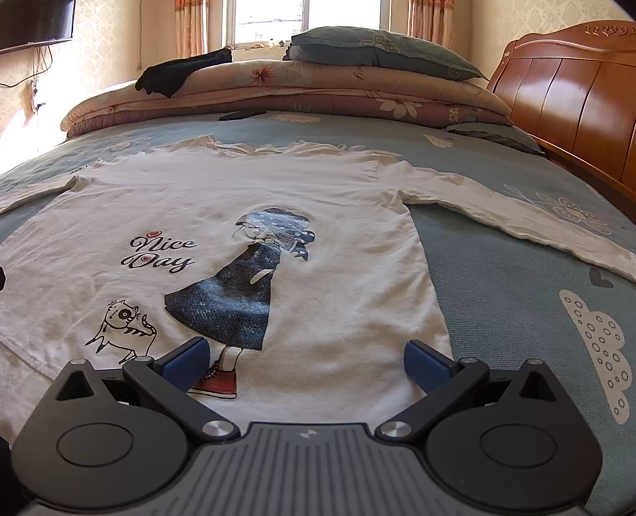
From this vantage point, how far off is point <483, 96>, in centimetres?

85.9 centimetres

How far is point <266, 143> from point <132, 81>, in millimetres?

946 millimetres

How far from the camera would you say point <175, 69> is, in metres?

0.841 metres

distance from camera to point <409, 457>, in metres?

0.046 metres

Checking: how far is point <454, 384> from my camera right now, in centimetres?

7.1 centimetres

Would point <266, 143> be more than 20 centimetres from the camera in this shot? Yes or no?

yes

